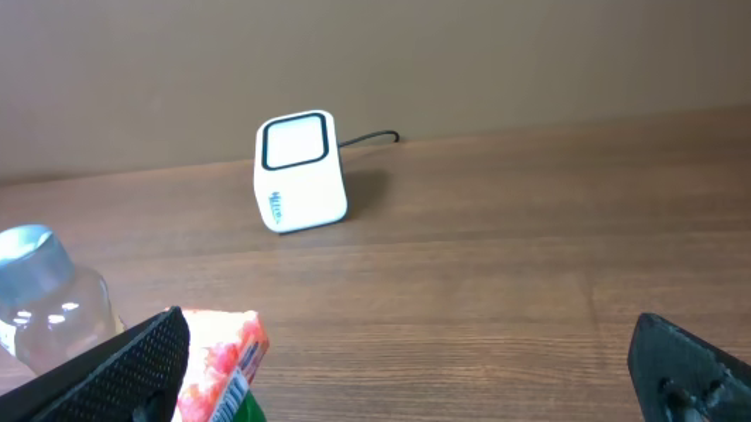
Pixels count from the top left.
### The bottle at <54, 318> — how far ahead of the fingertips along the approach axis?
8.7cm.

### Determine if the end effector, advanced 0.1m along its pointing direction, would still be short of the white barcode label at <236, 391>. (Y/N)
N.

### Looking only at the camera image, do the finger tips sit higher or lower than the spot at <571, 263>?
Lower.

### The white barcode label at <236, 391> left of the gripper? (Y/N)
Y.

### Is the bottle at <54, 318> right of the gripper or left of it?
Left.

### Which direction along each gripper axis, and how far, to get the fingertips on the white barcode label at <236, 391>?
7.3cm left; 9.5cm down; 6.3cm forward.

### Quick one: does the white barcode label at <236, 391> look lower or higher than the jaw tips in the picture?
Lower.

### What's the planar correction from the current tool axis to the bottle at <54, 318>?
16.3cm left; 7.8cm down.

